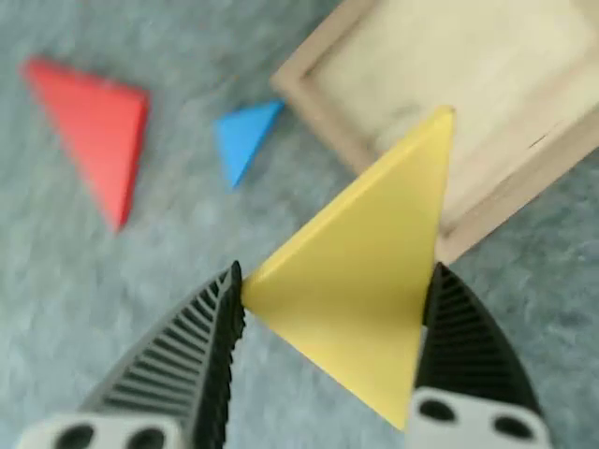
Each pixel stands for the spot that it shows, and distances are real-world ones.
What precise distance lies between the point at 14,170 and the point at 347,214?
0.19m

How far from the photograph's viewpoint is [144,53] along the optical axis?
0.19m

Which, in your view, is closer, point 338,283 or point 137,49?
point 338,283

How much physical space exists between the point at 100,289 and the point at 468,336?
0.19 meters

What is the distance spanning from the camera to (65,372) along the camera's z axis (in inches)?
9.55

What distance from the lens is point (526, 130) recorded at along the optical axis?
175 mm

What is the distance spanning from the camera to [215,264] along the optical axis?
0.694 ft

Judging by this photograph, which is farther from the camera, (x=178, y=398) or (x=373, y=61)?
(x=373, y=61)

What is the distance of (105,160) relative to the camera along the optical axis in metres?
0.20

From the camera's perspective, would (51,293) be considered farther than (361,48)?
Yes

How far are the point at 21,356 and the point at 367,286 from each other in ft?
0.75

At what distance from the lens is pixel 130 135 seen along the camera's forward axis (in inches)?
7.81

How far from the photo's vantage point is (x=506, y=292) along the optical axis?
200 mm

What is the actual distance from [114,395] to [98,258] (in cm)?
15.4

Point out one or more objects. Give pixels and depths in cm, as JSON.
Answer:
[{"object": "yellow triangle", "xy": [370, 253], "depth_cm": 10.4}]

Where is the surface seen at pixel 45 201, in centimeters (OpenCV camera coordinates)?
(-12.4, -0.9, 21.7)

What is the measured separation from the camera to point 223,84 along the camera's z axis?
0.19 meters

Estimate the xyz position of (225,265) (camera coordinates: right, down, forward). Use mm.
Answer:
(-32, 22, 211)
